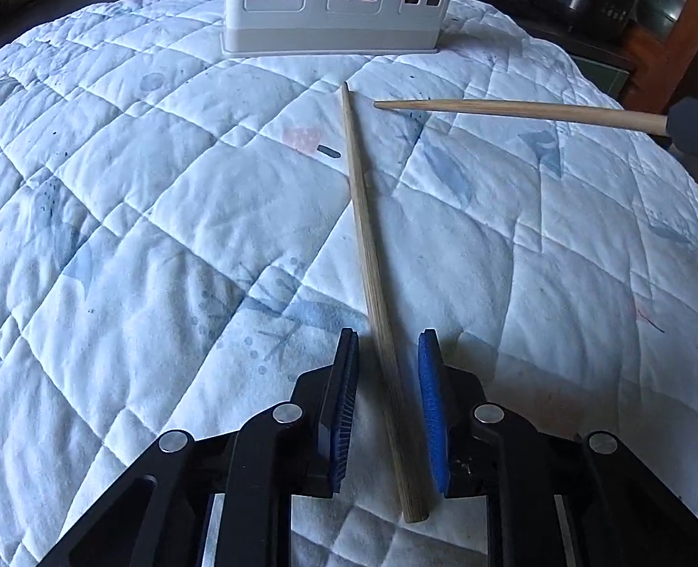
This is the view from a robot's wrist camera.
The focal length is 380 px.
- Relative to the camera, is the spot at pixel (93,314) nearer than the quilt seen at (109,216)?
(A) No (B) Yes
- B
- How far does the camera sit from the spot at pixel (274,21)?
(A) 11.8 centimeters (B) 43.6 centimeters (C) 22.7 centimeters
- C
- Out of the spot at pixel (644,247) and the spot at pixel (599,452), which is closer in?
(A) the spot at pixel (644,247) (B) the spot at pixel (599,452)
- B
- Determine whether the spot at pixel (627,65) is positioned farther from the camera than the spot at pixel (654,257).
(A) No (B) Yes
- B
